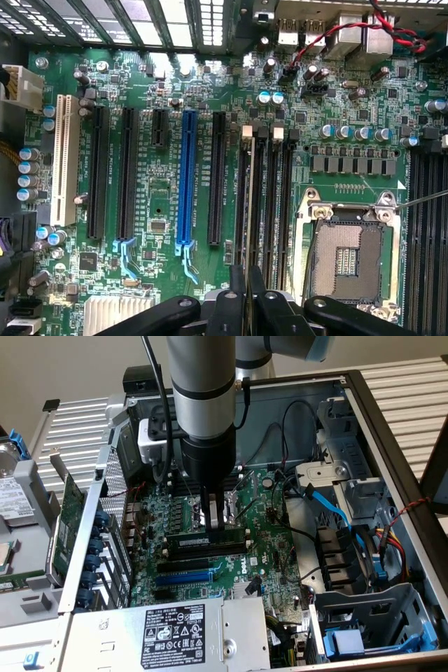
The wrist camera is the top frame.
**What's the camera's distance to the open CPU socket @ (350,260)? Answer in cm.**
19.6 cm

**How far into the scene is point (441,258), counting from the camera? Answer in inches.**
7.8 in

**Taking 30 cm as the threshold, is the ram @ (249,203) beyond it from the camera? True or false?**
false

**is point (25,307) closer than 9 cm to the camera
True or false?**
false

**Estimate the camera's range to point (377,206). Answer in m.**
0.195 m

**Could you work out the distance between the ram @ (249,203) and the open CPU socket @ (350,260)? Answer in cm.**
8.3 cm

